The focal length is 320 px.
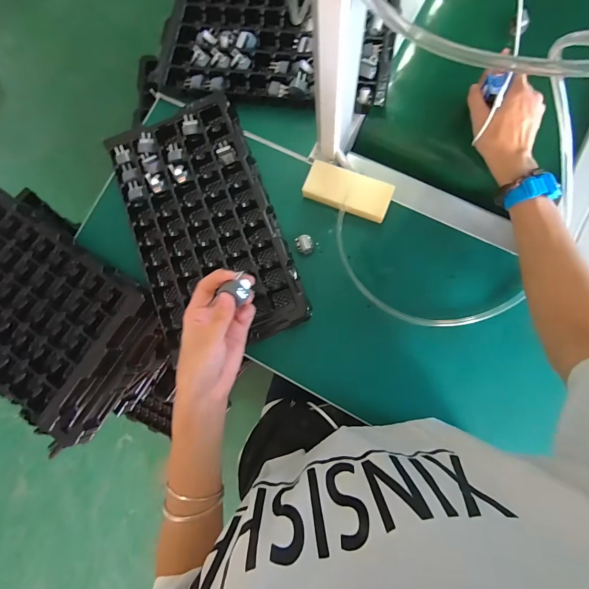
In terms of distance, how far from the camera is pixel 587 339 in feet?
1.077

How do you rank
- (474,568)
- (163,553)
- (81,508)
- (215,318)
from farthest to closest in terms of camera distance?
(81,508) → (163,553) → (215,318) → (474,568)

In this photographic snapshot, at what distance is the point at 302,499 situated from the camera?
11.08 inches

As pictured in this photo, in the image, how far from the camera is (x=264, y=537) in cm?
25.1

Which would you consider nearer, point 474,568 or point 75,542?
point 474,568

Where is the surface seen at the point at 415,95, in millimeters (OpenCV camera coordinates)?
(195, -320, 488)

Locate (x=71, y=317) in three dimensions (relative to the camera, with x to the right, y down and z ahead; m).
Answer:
(-0.306, 0.030, 0.445)

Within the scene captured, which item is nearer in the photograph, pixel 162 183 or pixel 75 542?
pixel 162 183

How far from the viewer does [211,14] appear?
1.621 ft

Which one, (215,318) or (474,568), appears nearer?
(474,568)

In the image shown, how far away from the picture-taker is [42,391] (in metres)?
0.439

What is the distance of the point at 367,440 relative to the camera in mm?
350

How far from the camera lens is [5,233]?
18.30 inches

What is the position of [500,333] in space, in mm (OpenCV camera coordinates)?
(268, 49, 415)

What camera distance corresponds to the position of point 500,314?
16.41 inches

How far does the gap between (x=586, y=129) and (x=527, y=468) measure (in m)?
0.480

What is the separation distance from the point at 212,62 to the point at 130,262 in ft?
1.155

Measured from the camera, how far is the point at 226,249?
467mm

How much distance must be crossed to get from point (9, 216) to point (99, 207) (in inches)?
4.72

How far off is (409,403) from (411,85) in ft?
1.562

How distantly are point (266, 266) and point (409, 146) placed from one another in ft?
1.075

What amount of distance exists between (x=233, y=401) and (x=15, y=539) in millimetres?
985

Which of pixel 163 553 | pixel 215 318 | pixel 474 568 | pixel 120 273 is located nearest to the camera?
pixel 474 568
